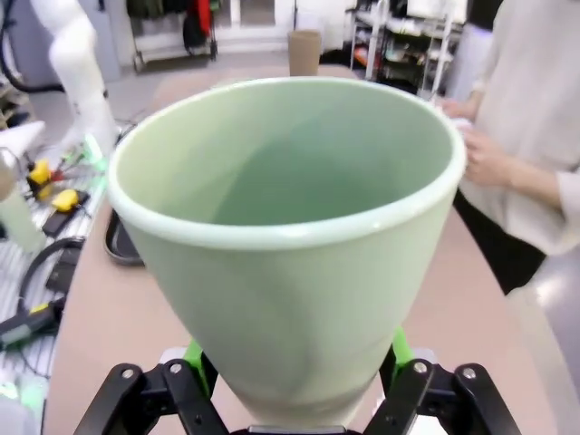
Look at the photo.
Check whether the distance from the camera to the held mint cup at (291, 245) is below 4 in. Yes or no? yes
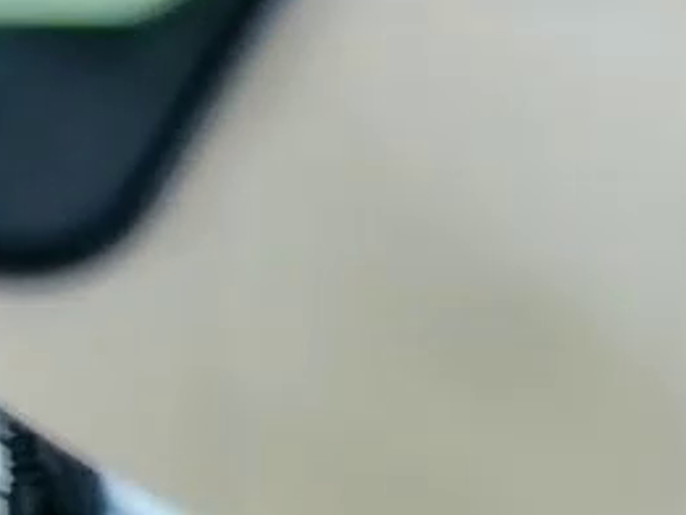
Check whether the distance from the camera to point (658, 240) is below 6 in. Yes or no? no
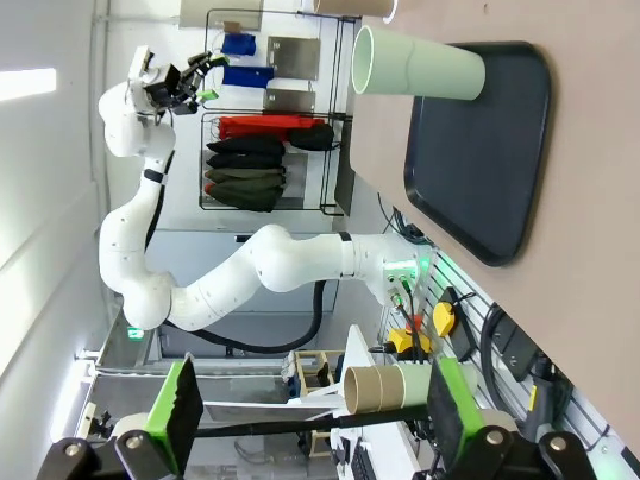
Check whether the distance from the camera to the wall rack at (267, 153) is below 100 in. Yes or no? no
